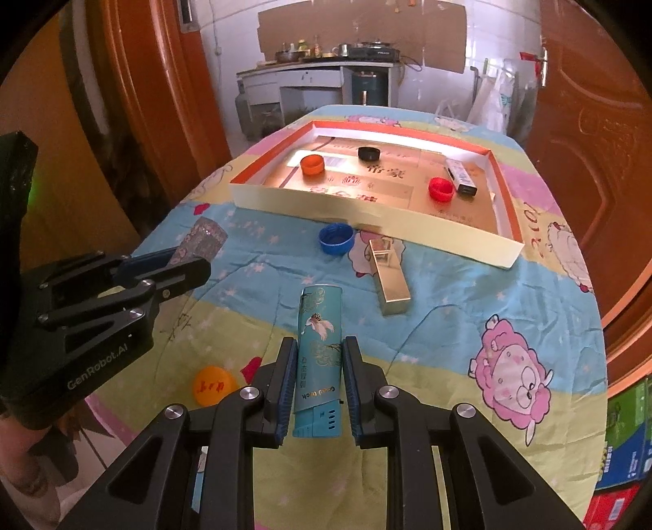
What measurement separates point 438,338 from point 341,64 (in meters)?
1.772

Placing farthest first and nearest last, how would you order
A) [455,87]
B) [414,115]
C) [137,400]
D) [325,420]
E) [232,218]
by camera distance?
[455,87] > [414,115] > [232,218] > [137,400] > [325,420]

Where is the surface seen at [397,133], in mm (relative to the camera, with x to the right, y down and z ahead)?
(119, -228, 333)

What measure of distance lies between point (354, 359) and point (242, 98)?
2534 millimetres

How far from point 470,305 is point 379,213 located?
0.106 m

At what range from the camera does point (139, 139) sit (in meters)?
0.225

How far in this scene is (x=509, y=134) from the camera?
1.040m

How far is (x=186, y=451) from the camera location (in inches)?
2.15

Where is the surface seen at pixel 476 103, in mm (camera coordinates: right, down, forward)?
(957, -1078, 1039)

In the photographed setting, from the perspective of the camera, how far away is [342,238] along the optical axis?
0.218 m

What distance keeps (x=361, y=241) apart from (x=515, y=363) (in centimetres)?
16.5

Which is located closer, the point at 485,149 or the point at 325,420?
the point at 325,420

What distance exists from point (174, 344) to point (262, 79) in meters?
2.061

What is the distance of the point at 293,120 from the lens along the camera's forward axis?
5.866 ft

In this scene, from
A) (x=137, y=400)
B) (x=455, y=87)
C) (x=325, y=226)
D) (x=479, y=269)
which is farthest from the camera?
(x=455, y=87)

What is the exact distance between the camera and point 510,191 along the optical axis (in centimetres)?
26.6

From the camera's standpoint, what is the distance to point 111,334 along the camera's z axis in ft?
0.228

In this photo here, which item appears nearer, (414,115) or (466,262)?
(466,262)

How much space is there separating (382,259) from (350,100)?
5.959 ft

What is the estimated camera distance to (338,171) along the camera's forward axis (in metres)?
0.292

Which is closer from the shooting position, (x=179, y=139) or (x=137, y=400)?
(x=137, y=400)

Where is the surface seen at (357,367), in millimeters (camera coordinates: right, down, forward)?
(14, 35, 94)

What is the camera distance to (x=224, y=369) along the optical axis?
0.516ft
